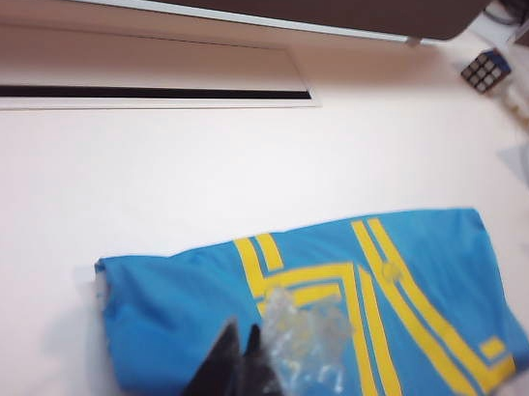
How far must you still advance to be level with the fabric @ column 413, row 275?
292 mm
Where is the fabric left-right relative to the gripper fingers, and how far?
144 mm to the right
